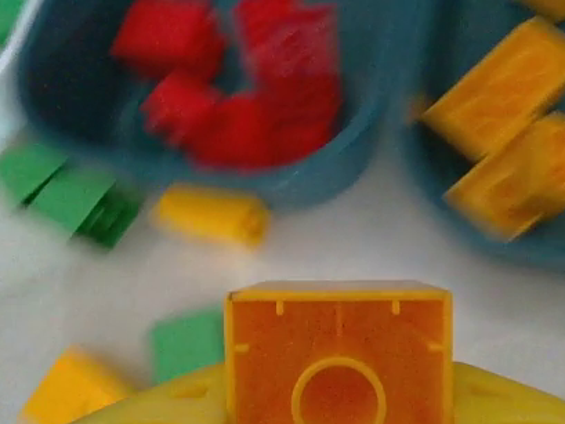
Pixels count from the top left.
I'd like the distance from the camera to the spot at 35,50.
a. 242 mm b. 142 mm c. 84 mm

a.

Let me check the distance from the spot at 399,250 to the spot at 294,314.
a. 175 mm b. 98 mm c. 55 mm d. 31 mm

a.

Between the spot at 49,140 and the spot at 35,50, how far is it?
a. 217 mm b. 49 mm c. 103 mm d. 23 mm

b.

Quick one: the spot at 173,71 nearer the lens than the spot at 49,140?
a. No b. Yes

a.

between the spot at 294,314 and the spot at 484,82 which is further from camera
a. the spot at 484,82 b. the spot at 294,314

a.

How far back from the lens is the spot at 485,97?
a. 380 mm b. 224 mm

b.

